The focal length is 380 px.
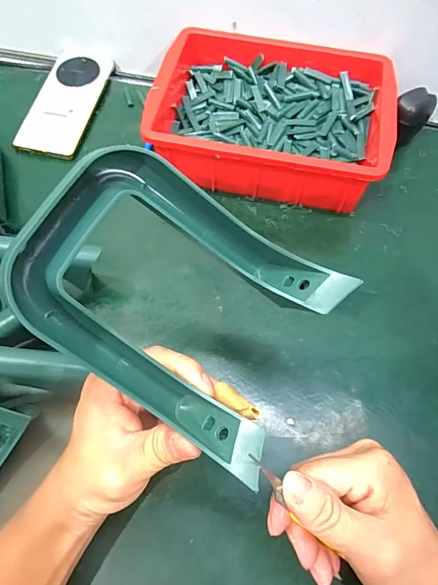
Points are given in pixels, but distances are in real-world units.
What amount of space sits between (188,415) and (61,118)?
0.41 metres

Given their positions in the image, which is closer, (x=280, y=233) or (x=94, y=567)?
(x=94, y=567)

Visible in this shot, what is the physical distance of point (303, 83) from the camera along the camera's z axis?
448 mm

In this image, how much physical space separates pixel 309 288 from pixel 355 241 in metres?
0.20

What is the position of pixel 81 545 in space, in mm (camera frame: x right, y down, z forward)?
(-87, 161, 244)

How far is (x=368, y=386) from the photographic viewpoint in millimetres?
344

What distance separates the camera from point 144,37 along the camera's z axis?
503 mm

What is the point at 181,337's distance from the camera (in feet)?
1.19

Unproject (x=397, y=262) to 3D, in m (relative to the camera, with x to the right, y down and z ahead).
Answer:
(0.184, -0.031, 0.396)

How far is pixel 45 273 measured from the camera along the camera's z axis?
0.633ft

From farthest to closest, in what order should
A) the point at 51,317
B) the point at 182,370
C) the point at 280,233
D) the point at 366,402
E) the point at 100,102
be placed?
the point at 100,102, the point at 280,233, the point at 366,402, the point at 182,370, the point at 51,317

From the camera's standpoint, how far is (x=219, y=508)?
300 millimetres

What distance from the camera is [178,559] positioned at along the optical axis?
0.939ft

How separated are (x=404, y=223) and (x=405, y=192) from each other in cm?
4.4

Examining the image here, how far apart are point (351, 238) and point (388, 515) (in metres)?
0.28

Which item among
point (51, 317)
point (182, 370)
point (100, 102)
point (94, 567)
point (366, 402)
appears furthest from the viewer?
point (100, 102)

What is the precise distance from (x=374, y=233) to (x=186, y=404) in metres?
0.29

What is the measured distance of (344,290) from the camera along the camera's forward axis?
0.22m

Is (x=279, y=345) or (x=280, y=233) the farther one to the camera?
(x=280, y=233)

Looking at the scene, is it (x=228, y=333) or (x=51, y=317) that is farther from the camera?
(x=228, y=333)

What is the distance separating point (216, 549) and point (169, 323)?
0.614 feet

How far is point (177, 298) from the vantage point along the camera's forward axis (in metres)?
0.38

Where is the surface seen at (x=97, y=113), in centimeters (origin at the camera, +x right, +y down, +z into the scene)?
(-15.2, -22.4, 48.2)
